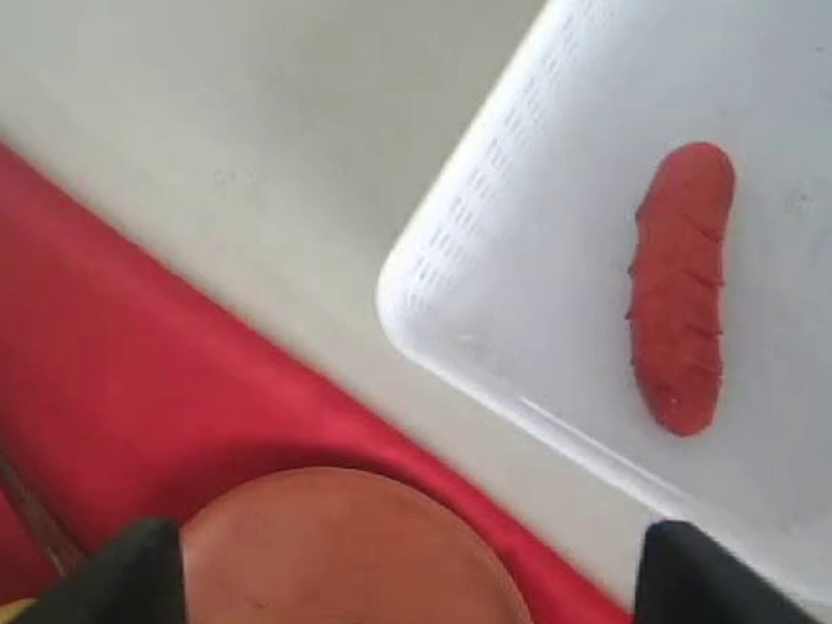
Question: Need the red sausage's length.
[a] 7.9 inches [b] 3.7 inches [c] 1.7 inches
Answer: [b]

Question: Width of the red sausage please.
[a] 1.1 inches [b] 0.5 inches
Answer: [a]

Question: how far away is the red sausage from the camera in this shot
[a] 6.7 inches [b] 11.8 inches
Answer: [b]

